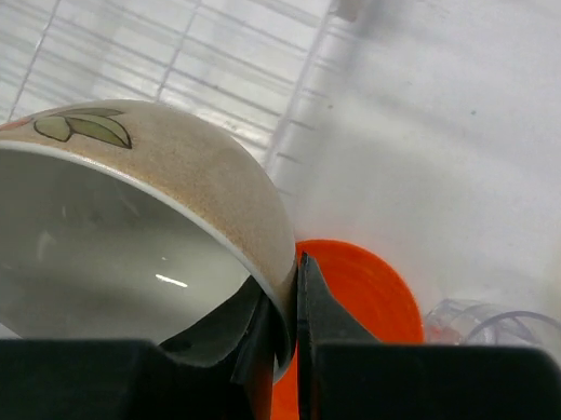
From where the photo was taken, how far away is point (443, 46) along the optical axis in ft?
1.070

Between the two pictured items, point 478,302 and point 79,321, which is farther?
point 478,302

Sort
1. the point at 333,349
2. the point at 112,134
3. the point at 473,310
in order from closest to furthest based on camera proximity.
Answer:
1. the point at 333,349
2. the point at 112,134
3. the point at 473,310

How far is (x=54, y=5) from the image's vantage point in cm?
32.9

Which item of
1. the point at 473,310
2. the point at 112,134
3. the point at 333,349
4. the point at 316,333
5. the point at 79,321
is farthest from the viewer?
the point at 473,310

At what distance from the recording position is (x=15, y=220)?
146mm

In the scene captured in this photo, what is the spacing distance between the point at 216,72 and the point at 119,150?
24.8 cm

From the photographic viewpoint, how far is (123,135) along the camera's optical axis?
104 mm

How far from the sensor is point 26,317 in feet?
0.519

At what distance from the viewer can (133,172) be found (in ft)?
0.304

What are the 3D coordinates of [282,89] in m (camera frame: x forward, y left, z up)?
(0.327, -0.002, 0.093)

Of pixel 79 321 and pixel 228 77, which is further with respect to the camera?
pixel 228 77

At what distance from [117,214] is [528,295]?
1.014 feet

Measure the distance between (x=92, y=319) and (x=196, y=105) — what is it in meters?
0.201

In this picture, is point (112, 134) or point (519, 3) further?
point (519, 3)

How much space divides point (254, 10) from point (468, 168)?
207mm

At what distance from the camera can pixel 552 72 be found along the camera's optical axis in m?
0.325

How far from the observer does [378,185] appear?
32.5 cm

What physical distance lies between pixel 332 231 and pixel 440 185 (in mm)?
92

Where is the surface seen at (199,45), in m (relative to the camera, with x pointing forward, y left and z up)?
(0.328, 0.062, 0.125)

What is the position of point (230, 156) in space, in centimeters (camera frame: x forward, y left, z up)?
(12.1, 1.4, 1.5)

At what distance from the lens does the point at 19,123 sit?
0.354 ft

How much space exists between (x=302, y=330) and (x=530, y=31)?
352 mm
